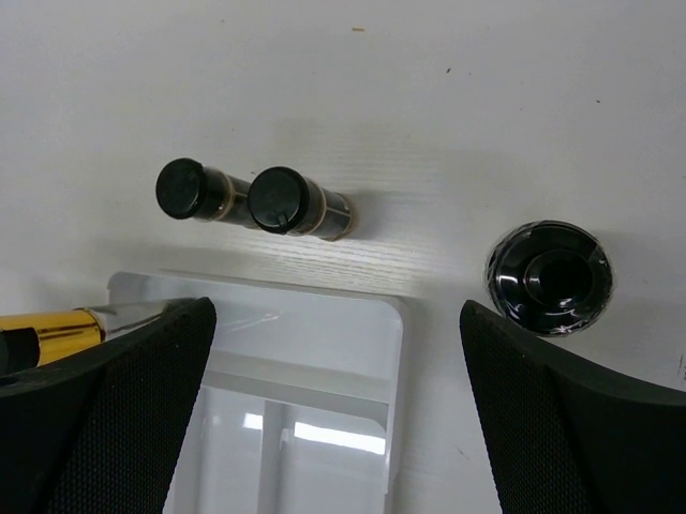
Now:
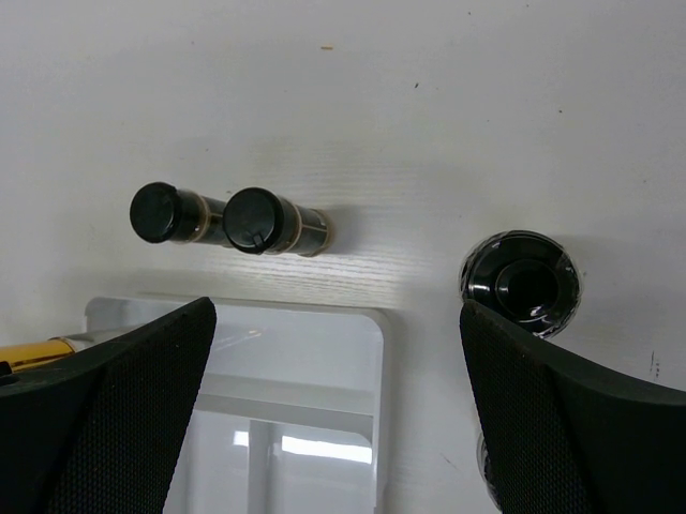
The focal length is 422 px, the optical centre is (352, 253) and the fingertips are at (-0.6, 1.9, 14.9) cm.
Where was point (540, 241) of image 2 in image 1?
[573, 232]
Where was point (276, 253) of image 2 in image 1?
[298, 235]
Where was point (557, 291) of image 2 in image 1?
[591, 283]
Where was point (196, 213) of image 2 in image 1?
[221, 191]
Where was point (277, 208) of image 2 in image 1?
[302, 188]
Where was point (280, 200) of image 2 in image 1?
[306, 181]
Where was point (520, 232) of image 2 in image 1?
[552, 223]
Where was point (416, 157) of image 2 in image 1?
[444, 144]
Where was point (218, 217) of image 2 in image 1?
[242, 197]
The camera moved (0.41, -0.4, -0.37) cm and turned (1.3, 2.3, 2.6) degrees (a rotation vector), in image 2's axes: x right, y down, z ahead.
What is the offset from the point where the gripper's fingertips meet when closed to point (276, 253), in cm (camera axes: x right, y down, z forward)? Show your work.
Same point in image 1: (298, 235)
Lens distortion: small
Corrected for the turn = (298, 235) rotated by (-1.3, -2.3, -2.6) degrees = (280, 247)
Shift in y = 247 − 253 = -6 px, too small to triangulate
Estimated depth ≈ 27.8 cm
Right of the camera = (x − centre x) × depth ÷ focal length = (276 − 352) × 27.8 ÷ 422 = -5.0 cm
Down from the camera = (y − centre y) × depth ÷ focal length = (253 − 253) × 27.8 ÷ 422 = 0.0 cm
Offset = (right, down, depth) − fingertips = (-5.0, 0.0, 27.8) − (-0.6, 1.9, 14.9) = (-4.4, -1.9, 12.9) cm
Would the fingertips close on that exact spot? no
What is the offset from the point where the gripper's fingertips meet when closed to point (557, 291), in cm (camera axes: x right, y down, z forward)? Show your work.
Same point in image 1: (591, 283)
Lens distortion: small
Corrected for the turn = (591, 283) rotated by (-1.3, -2.3, -2.6) degrees = (571, 282)
Shift in x = 571 − 557 = 14 px
Pixels from centre = 571 − 352 = 219 px
Depth = (focal length × move right − pixels from centre × move ahead) ÷ shift = (422 × 0.41 − 219 × (-0.37)) ÷ 14 = (173.02 − (-81.03)) ÷ 14 = 254.05 ÷ 14 = 18.1 cm
Right of the camera = (x − centre x) × depth ÷ focal length = (557 − 352) × 18.1 ÷ 422 = 8.8 cm
Down from the camera = (y − centre y) × depth ÷ focal length = (291 − 253) × 18.1 ÷ 422 = 1.6 cm
Offset = (right, down, depth) − fingertips = (8.8, 1.6, 18.1) − (-0.6, 1.9, 14.9) = (9.4, -0.3, 3.2) cm
Would the fingertips close on that exact spot? no
